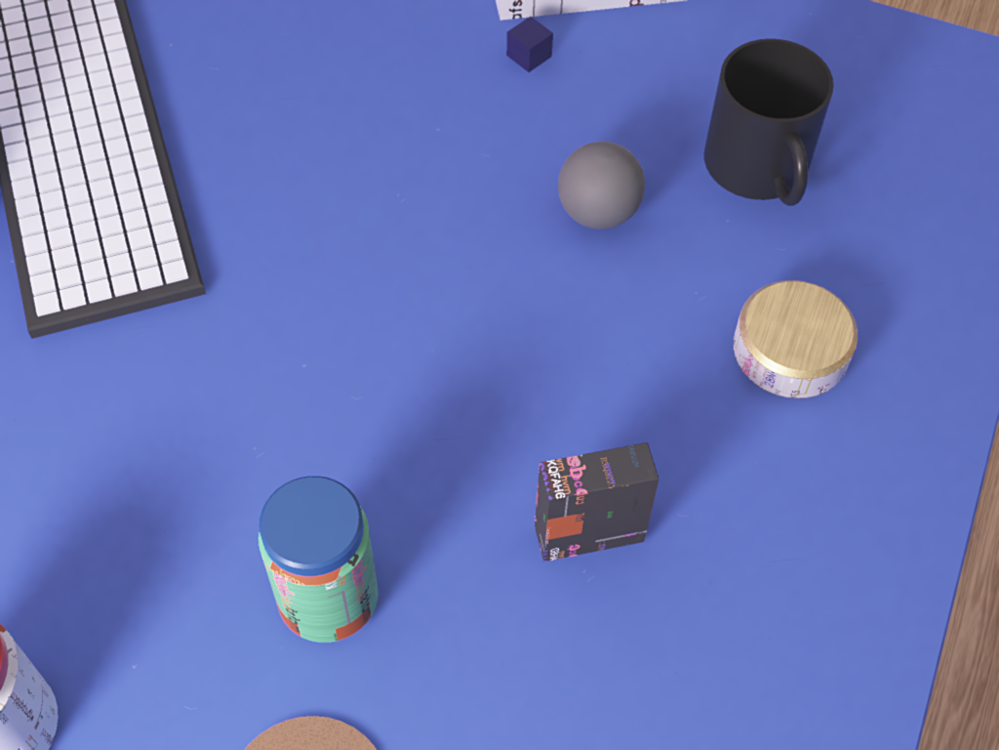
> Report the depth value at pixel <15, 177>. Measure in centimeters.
Its depth is about 108.5 centimetres.
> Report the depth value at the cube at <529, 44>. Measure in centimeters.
Its depth is about 115.3 centimetres.
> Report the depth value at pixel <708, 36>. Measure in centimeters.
Its depth is about 119.9 centimetres.
